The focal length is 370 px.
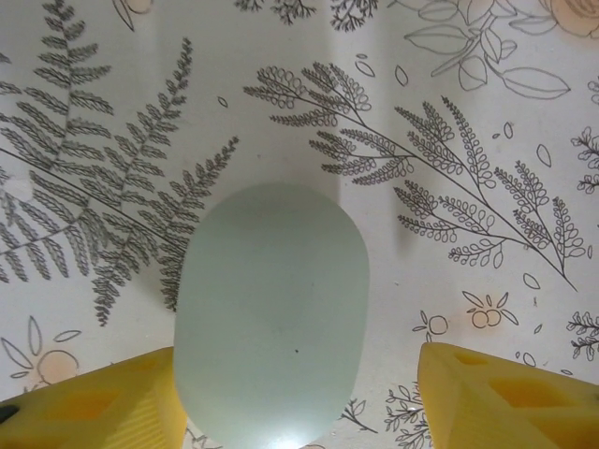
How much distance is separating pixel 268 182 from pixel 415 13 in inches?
2.44

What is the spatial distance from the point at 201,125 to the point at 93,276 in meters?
0.049

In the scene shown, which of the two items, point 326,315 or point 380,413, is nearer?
point 326,315

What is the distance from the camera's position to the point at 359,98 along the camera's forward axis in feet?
0.327

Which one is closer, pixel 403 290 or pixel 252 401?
pixel 252 401

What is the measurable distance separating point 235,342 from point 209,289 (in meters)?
0.013

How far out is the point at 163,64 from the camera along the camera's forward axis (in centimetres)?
9.5

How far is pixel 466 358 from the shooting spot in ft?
0.266

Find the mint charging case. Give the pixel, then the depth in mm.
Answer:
(271, 313), 79 mm

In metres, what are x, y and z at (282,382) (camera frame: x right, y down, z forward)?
(-0.004, 0.034, 0.079)

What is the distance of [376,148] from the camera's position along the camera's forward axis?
0.101 metres

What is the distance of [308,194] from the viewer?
91mm

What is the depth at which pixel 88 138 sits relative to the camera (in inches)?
3.73

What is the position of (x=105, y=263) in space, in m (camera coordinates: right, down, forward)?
(-0.053, 0.010, 0.097)

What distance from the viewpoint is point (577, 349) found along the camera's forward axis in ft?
0.359

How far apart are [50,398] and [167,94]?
7.3cm

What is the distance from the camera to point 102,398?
7.1 cm
